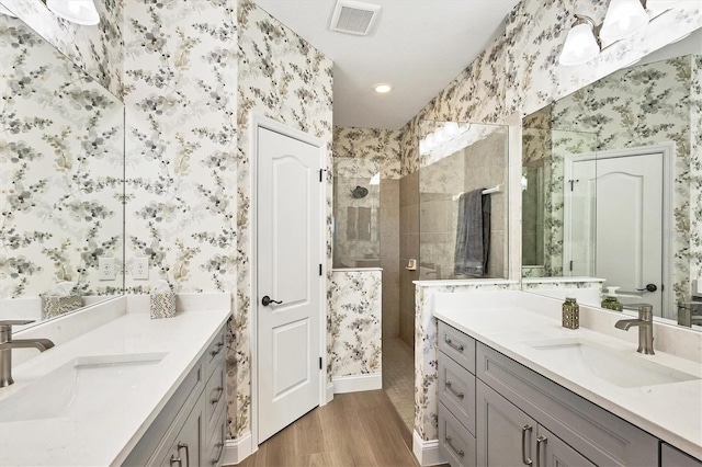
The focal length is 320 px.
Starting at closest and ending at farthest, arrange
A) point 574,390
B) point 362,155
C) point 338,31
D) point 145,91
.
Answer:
point 574,390 → point 145,91 → point 338,31 → point 362,155

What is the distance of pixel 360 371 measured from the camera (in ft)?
9.52

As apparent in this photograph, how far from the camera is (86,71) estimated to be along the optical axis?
5.05 ft

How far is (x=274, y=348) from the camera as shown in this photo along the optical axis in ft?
7.30

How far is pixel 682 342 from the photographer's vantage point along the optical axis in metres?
1.13

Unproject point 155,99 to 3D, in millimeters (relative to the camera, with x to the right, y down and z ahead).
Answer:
(-1130, -776, 1871)

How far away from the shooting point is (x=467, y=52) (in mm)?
2512

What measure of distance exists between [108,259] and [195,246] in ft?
1.39

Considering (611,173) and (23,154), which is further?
(611,173)

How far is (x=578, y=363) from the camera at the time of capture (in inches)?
53.0

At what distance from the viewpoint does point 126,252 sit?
6.09 ft

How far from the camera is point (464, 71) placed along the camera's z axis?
9.22 feet

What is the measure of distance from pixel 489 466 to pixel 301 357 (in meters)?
1.43

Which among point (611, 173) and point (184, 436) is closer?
point (184, 436)

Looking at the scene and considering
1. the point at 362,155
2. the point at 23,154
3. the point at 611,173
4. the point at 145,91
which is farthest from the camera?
the point at 362,155

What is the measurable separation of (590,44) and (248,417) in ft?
8.84

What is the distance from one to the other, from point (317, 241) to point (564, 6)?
2.06 meters

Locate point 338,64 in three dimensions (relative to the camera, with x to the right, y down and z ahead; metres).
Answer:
(-0.11, -1.45, 2.77)

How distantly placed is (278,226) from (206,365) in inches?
41.0

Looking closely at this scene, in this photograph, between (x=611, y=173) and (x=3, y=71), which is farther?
(x=611, y=173)

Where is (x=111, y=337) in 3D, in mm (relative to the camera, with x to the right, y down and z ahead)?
(-1035, 448, 1399)

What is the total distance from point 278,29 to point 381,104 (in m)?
1.60

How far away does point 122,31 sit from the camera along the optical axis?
1.83 metres
